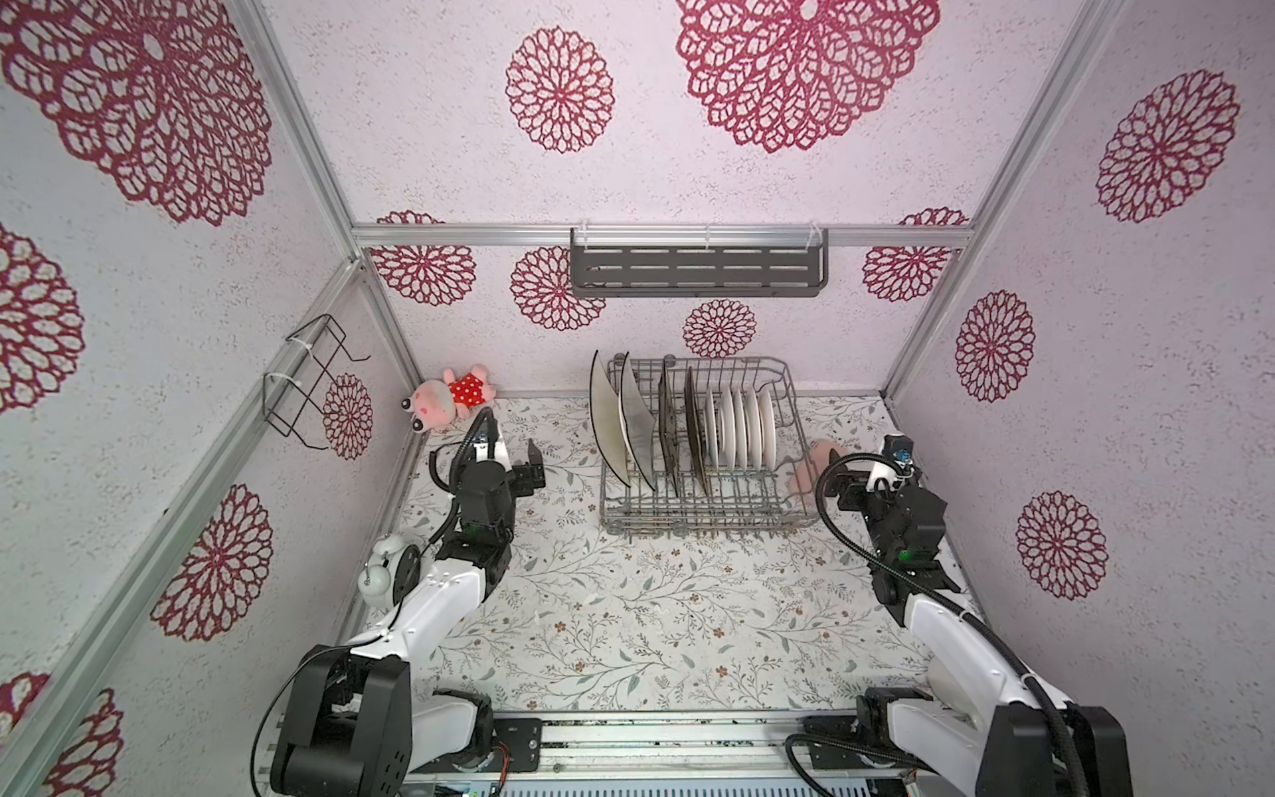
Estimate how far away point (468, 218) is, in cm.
93.9
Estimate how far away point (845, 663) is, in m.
0.83
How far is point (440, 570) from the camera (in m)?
0.58
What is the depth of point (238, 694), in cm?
70.5
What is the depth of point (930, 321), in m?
1.09
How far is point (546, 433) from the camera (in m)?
1.16
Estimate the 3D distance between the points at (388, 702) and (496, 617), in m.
0.48
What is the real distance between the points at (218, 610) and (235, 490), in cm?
16.2
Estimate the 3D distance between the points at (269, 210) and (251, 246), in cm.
7.6
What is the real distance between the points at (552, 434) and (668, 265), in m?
0.46
